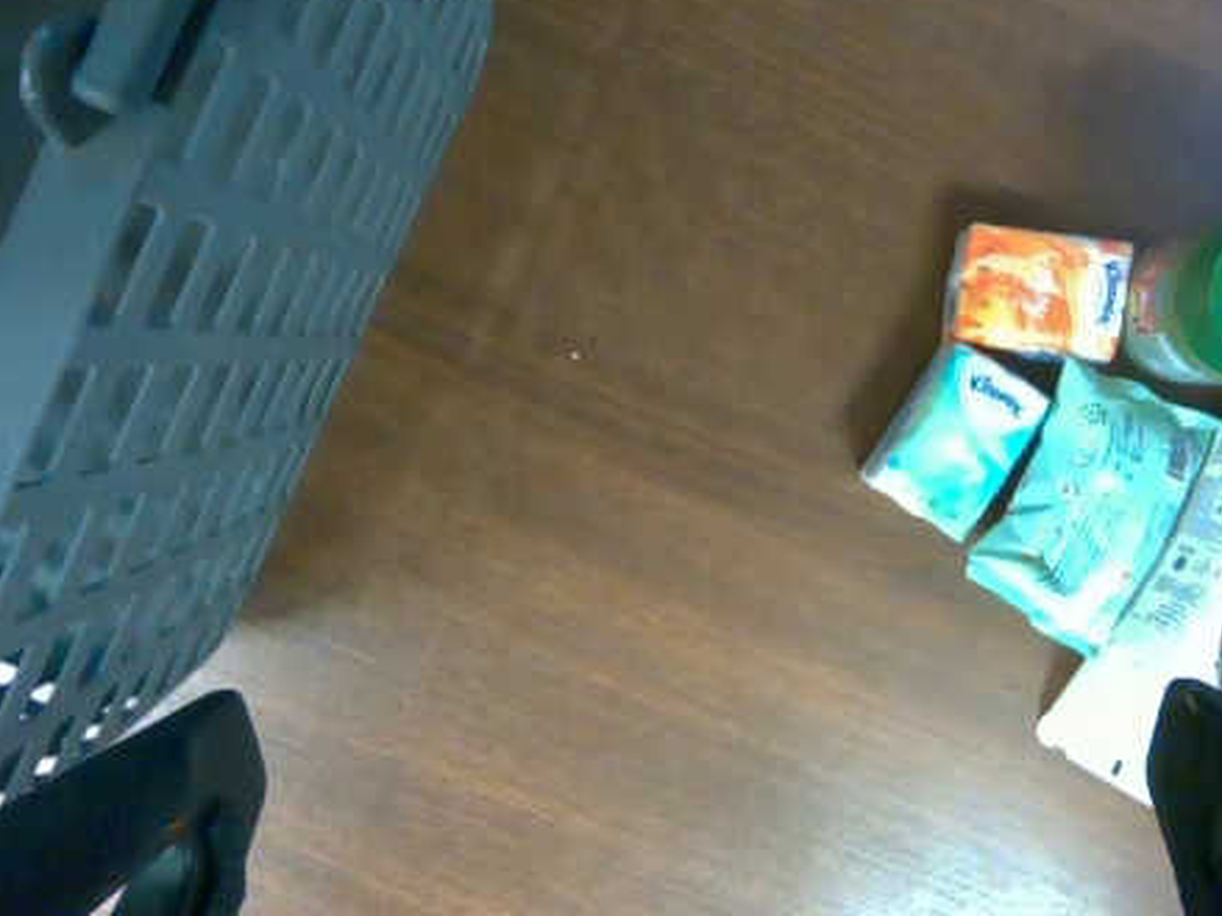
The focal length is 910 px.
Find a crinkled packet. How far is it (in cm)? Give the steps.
Pixel: (1064, 558)
Endpoints: (1032, 618), (1147, 390)
Size in the image = sqrt((1147 - 1032)^2 + (618 - 390)^2) = 255 px
Actual size ≈ 11.3 cm
Distance from the camera = focal length * actual size / size in the image = 910 * 11.3 / 255 = 40.3 cm
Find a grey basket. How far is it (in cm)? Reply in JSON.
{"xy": [70, 522], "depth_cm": 20.9}
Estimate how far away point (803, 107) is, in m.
0.416
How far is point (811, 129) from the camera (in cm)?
41.7
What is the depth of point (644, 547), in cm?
42.1
